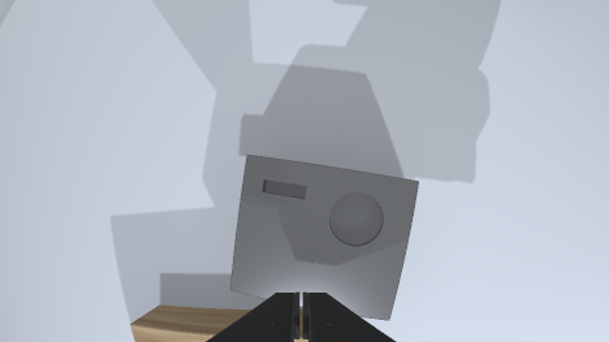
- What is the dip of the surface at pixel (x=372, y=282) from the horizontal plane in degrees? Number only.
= 0
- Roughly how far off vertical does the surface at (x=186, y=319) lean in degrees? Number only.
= 0
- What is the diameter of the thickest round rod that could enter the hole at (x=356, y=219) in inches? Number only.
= 1
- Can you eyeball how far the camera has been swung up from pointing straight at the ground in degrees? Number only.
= 8
